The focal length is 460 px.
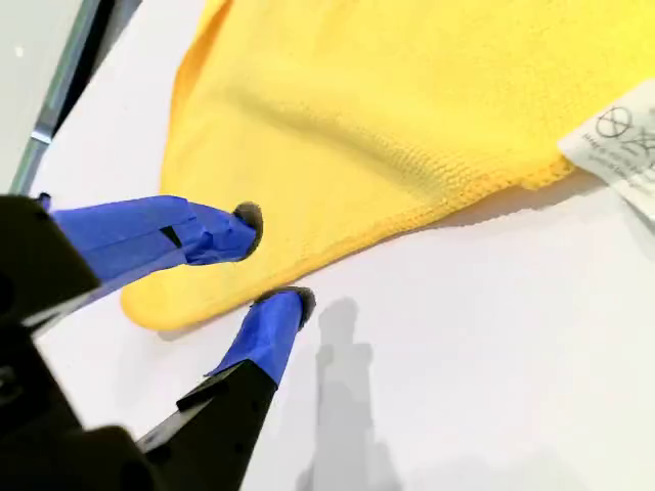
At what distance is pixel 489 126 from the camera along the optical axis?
141 mm

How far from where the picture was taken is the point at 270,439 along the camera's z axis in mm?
172

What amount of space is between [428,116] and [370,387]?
91 mm

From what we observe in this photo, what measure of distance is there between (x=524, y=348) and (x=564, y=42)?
89 millimetres

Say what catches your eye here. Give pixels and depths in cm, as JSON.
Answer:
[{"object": "white tag", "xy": [625, 139], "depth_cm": 10.9}]

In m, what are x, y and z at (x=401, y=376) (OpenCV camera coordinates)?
(0.022, 0.041, 0.142)

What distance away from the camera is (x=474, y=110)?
14.8 cm

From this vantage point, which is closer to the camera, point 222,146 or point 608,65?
point 608,65

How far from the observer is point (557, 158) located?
0.399 feet

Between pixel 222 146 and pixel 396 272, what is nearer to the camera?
pixel 396 272

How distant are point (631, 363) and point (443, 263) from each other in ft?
0.18

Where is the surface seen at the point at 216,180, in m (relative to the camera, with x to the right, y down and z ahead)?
(-0.063, -0.035, 0.253)

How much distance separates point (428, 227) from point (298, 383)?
7.4cm

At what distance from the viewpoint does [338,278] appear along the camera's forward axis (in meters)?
0.17

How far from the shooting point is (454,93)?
0.511 ft

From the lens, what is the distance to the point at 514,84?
142 millimetres

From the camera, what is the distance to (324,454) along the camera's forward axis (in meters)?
0.15

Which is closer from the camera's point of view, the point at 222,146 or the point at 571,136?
the point at 571,136
